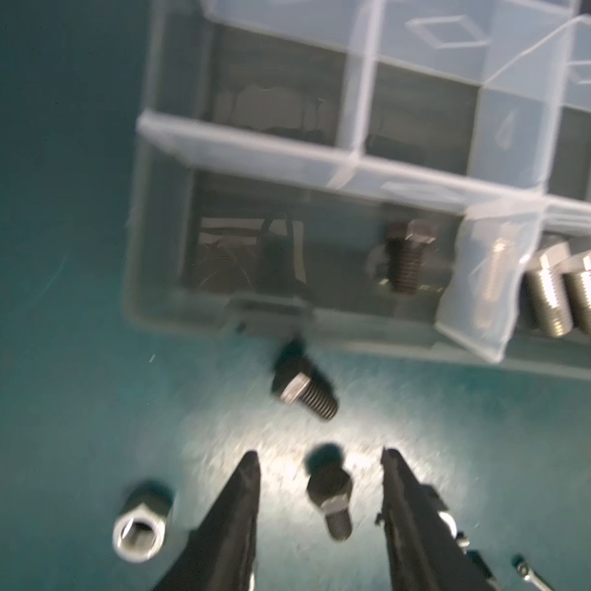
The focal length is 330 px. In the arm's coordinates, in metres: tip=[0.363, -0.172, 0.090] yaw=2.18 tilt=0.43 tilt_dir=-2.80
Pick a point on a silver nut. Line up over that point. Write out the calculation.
Silver nut: pixel (139, 530)
Where the gripper would land: (299, 392)
Error right in the picture ≈ -0.080 m
Error up in the picture ≈ -0.070 m
Picture right, in the arm's axes = (cos(yaw), sin(yaw)) = (cos(2.18), sin(2.18)) = (-0.572, 0.820)
Picture up, in the arm's axes = (-sin(yaw), cos(yaw)) = (-0.820, -0.572)
Move = error right × picture right + error up × picture up = -0.080 × (-0.572, 0.820) + (-0.070) × (-0.820, -0.572) = (0.103, -0.026) m
Goal = tip + move = (0.363, -0.172) + (0.103, -0.026) = (0.466, -0.198) m
Distance to move = √(0.103² + (-0.026)²) = 0.106 m
Lined up to begin with (within 0.02 m)? 0.106 ≥ 0.02, so no
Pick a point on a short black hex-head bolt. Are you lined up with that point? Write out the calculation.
Short black hex-head bolt: pixel (330, 483)
Where the gripper would land: (299, 392)
Error right in the picture ≈ 0.016 m
Error up in the picture ≈ -0.048 m
Picture right, in the arm's axes = (cos(yaw), sin(yaw)) = (cos(2.18), sin(2.18)) = (-0.572, 0.820)
Picture up, in the arm's axes = (-sin(yaw), cos(yaw)) = (-0.820, -0.572)
Move = error right × picture right + error up × picture up = 0.016 × (-0.572, 0.820) + (-0.048) × (-0.820, -0.572) = (0.030, 0.041) m
Goal = tip + move = (0.363, -0.172) + (0.030, 0.041) = (0.393, -0.131) m
Distance to move = √(0.030² + 0.041²) = 0.051 m
Lined up (within 0.02 m)? 0.051 ≥ 0.02, so no
